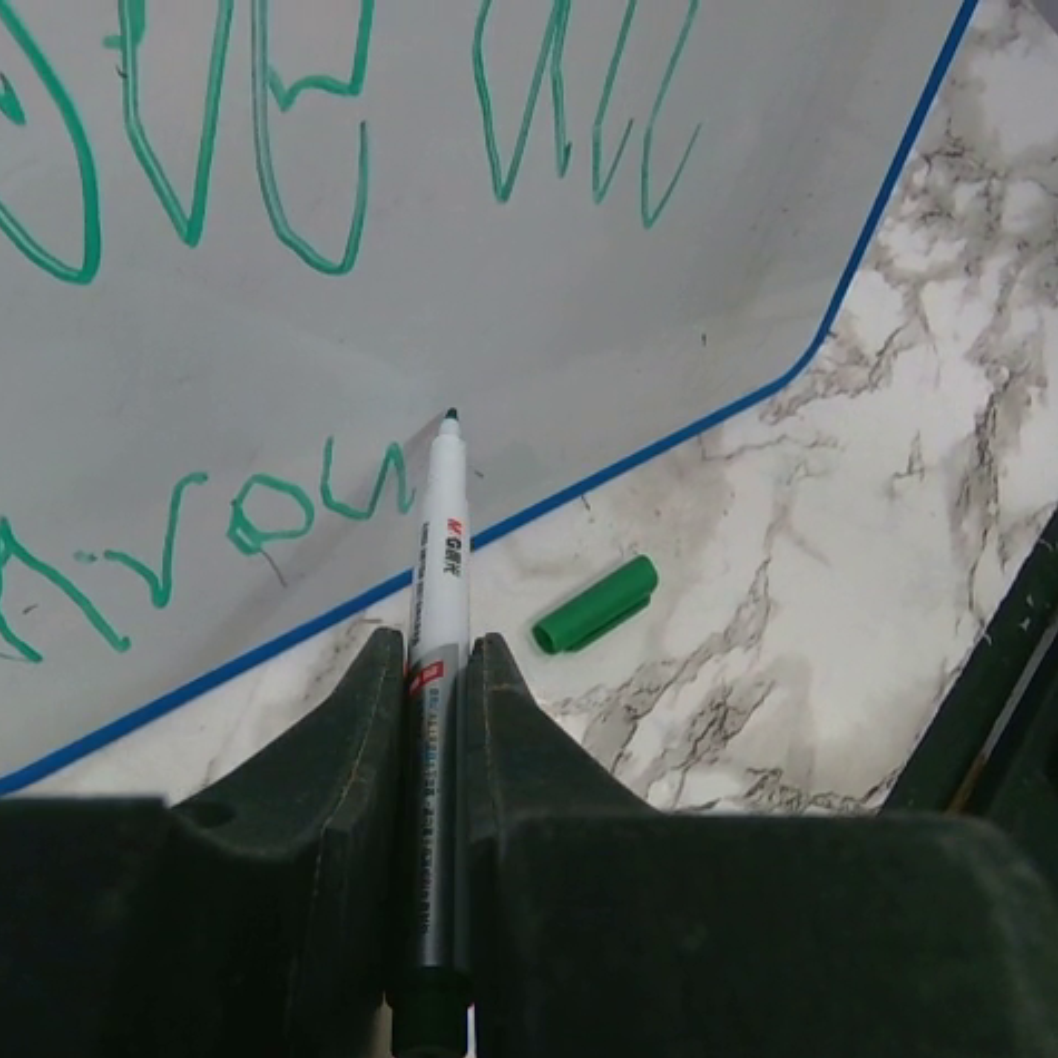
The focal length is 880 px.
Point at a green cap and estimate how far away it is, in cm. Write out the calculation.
Pixel: (586, 618)
Edges: (539, 647), (655, 572)
Size in pixels = √((655 − 539)² + (647 − 572)²) = 138 px
True size ≈ 4.3 cm
Distance from the camera = focal length × true size / size in pixels = 880 × 4.3 / 138 = 27.4 cm
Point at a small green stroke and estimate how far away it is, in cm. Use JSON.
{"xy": [7, 546], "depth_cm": 15.2}
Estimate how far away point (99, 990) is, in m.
0.036
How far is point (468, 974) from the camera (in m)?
0.093
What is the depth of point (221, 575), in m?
0.192
